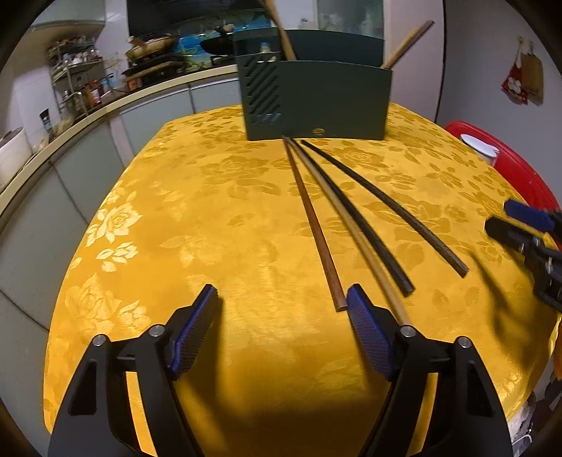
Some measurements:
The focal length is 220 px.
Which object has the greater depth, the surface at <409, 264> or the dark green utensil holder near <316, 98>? The dark green utensil holder near <316, 98>
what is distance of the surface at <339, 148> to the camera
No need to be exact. Approximately 26 cm
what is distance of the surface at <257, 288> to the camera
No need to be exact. Approximately 13 cm
